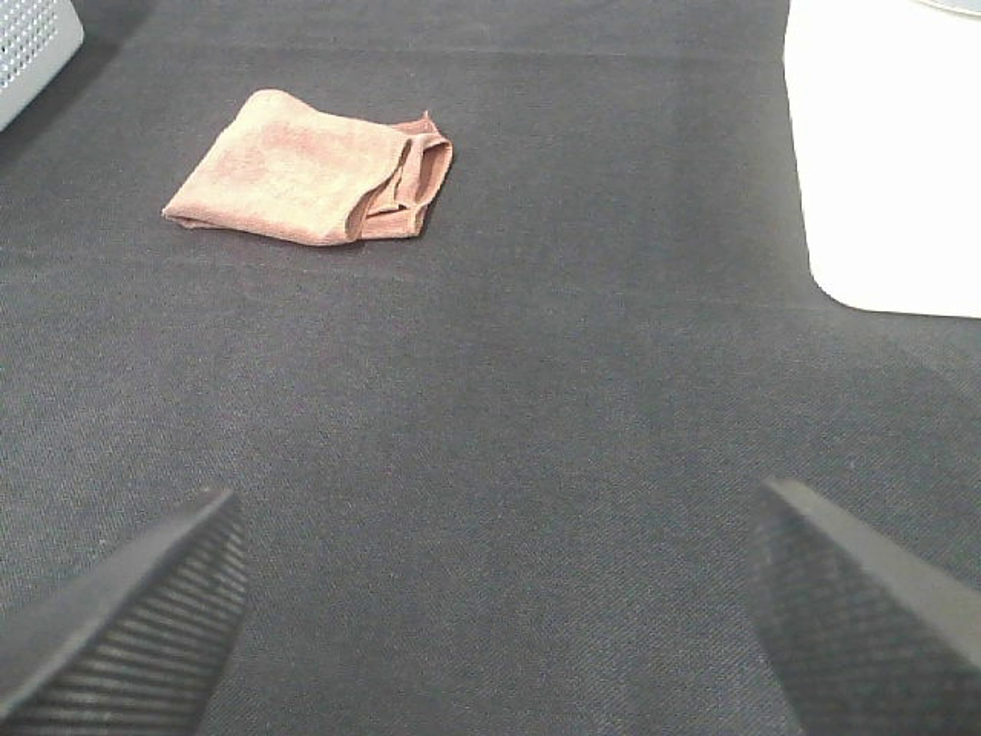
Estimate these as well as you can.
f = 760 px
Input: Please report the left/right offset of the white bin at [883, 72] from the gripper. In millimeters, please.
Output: 191 mm right to line up with the white bin at [883, 72].
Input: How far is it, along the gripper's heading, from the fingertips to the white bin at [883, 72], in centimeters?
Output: 28.2 cm more.
